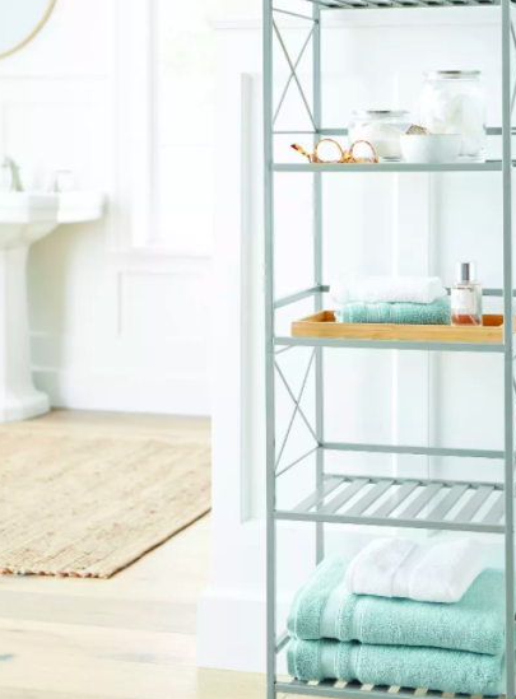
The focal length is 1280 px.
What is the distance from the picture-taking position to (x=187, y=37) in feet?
16.7

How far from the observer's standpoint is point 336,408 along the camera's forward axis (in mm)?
2526

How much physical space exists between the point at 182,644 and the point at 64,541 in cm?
80

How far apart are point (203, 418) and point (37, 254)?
96cm

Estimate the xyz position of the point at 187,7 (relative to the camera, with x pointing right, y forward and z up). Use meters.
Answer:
(-0.28, 5.07, 1.37)

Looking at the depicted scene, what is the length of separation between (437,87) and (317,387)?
0.66m

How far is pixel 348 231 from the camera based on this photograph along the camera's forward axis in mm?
2473

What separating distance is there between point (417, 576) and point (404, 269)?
59cm

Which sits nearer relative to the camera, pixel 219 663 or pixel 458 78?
pixel 458 78

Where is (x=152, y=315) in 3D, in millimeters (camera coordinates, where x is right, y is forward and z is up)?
(-424, 5139, 138)

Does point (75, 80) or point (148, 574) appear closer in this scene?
point (148, 574)

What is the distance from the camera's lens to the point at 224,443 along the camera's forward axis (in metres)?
2.57

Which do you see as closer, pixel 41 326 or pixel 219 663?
pixel 219 663

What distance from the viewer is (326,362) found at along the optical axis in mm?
2524

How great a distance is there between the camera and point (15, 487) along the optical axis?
13.0 feet

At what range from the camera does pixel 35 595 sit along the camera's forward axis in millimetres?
3033

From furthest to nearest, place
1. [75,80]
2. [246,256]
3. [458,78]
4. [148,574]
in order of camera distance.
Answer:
[75,80]
[148,574]
[246,256]
[458,78]

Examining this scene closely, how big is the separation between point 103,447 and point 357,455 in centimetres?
210

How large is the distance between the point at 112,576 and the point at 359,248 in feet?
3.81

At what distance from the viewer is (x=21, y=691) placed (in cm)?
246

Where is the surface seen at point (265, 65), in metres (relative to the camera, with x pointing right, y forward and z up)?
(0.01, 2.10, 0.47)

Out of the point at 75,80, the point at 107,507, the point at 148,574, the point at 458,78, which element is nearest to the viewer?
the point at 458,78

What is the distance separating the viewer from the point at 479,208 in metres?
2.38
